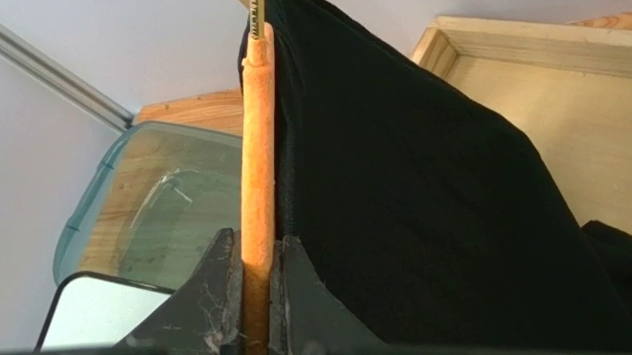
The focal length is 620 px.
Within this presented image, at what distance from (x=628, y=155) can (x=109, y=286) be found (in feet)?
1.48

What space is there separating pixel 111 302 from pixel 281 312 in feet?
1.59

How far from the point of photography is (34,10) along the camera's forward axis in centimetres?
82.6

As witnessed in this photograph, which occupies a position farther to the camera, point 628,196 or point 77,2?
point 77,2

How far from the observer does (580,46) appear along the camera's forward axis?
0.54m

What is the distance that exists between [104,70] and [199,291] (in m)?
0.91

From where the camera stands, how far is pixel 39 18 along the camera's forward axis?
0.84 m

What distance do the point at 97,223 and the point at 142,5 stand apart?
1.090ft

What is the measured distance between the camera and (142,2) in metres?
0.75

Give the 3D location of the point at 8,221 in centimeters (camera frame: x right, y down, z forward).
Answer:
(-47.1, 6.8, 90.2)

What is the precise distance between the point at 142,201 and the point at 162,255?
11.5 cm

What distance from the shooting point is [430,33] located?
24.99 inches

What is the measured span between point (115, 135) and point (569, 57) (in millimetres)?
757

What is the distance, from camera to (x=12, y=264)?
90.5 cm

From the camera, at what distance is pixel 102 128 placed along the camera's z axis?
1.03 meters

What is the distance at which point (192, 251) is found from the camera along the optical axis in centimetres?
78.1

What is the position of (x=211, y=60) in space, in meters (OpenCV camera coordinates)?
(-0.145, -0.160, 0.834)

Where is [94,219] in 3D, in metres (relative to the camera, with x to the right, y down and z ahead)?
(-0.322, 0.061, 0.869)

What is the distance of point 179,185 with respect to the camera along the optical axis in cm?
86.4
